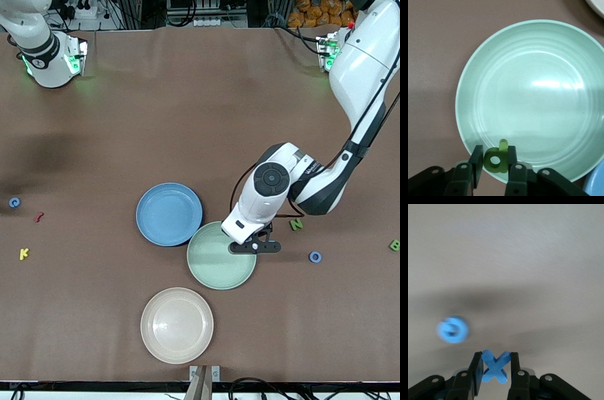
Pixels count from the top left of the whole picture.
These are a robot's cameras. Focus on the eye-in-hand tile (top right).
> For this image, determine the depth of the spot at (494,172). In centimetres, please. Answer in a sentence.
Relative to the camera, the spot at (494,172) sits at a depth of 15 centimetres.
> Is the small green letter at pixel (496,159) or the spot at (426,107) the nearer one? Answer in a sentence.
For the small green letter at pixel (496,159) versus the spot at (426,107), closer to the camera is the small green letter at pixel (496,159).
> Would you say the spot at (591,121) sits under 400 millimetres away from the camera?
Yes.
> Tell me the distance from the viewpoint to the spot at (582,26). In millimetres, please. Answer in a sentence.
The spot at (582,26) appears at a camera distance of 206 millimetres.
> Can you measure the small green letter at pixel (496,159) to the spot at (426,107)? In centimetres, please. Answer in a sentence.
The distance from the small green letter at pixel (496,159) to the spot at (426,107) is 11 centimetres.
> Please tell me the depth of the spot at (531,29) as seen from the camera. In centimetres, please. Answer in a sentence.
The distance from the camera to the spot at (531,29) is 18 centimetres.
